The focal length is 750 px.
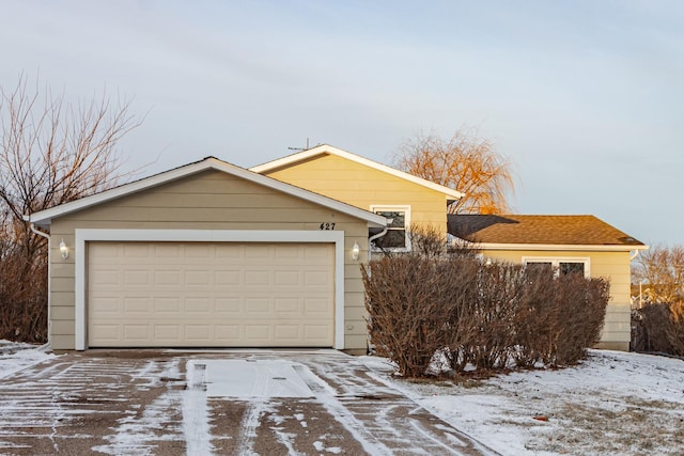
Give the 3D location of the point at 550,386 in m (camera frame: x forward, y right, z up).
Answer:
(10.31, 2.88, -2.18)

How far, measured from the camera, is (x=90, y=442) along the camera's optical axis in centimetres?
639

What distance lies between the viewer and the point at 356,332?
47.6 ft

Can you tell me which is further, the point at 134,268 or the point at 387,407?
the point at 134,268

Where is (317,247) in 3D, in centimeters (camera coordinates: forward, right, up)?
(1472, -47, -38)

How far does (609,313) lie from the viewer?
20.3m

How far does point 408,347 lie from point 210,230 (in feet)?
18.4

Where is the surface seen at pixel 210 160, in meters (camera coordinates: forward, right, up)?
(14.35, -2.53, 1.29)

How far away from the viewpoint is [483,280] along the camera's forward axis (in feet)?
35.4

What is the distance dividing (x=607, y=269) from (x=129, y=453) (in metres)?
16.9

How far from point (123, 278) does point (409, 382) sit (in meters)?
6.69

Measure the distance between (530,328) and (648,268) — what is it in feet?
73.8

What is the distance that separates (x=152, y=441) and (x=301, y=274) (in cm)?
833

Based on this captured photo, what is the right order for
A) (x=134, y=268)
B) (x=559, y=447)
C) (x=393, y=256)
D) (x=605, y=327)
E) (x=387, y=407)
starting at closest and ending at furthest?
(x=559, y=447)
(x=387, y=407)
(x=393, y=256)
(x=134, y=268)
(x=605, y=327)

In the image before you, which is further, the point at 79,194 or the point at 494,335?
the point at 79,194

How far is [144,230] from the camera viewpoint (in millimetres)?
14273

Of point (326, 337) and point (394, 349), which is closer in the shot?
point (394, 349)

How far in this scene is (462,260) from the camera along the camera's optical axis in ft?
34.9

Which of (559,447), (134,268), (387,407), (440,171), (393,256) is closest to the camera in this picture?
(559,447)

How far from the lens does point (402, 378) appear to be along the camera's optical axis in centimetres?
1051

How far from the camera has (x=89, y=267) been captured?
1427cm

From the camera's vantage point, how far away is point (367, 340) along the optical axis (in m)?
14.6

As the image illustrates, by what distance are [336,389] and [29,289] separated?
915cm
